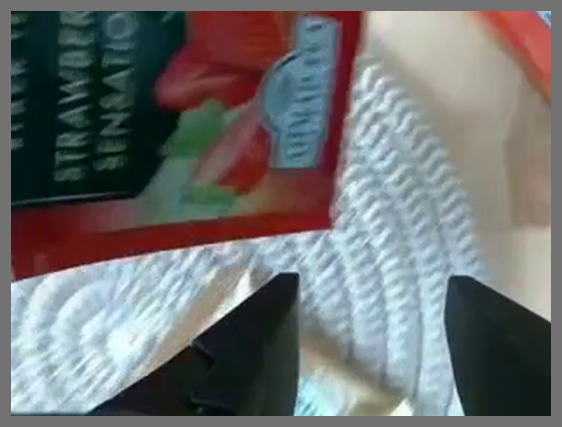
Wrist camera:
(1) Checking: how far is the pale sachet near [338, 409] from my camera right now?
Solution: About 6.0 in
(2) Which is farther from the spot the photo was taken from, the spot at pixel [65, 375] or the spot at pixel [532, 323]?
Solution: The spot at pixel [65, 375]
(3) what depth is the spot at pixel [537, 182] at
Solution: About 6.0 in
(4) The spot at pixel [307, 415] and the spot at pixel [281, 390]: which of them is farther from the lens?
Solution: The spot at pixel [307, 415]
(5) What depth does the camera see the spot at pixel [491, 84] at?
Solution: About 5.9 in
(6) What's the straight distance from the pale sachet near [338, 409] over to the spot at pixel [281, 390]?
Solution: About 2.9 in
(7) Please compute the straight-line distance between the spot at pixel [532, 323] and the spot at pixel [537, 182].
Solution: About 3.3 in
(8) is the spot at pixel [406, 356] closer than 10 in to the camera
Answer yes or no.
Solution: Yes
